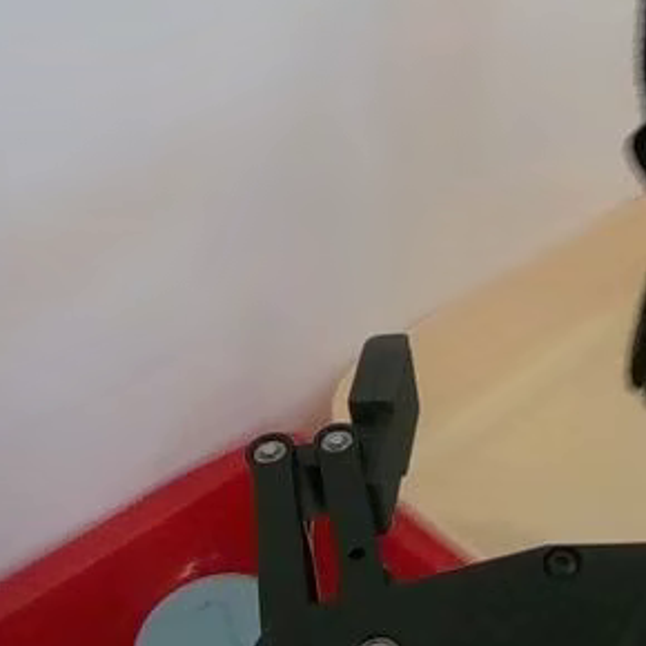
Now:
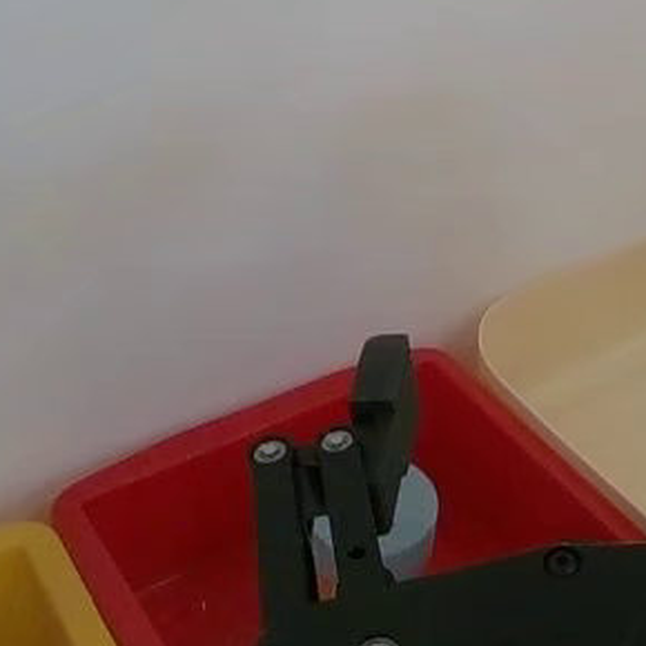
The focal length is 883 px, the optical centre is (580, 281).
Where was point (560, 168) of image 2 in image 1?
[401, 213]
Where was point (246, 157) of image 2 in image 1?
[6, 272]
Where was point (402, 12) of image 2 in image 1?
[171, 81]
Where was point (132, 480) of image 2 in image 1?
out of view
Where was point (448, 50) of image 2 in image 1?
[239, 112]
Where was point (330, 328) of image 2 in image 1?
[160, 432]
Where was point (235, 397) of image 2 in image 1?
[56, 529]
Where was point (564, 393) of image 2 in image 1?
[449, 442]
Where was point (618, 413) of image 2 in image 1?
[508, 455]
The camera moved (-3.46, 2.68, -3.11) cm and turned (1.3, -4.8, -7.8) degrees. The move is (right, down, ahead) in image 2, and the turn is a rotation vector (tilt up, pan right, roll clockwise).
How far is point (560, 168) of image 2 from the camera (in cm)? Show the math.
Same point in image 1: (401, 213)
Lens distortion: small
Without the rotation = (401, 213) rotated by (-1.3, 4.8, 7.8) degrees = (486, 215)
Disparity in x = 486 - 560 = -74 px
Pixels from centre = 486 - 580 = -94 px
Depth = (focal length * move right - pixels from centre * move ahead) / disparity = (883 * (-3.46) - (-94) * (-3.11)) / (-74) = (-3055.18 - 292.34) / (-74) = -3347.52 / (-74) = 45.2 cm
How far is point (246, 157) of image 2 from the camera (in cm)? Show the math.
Same point in image 1: (6, 272)
Lens distortion: too large to triangulate
Estimated depth: about 32.7 cm
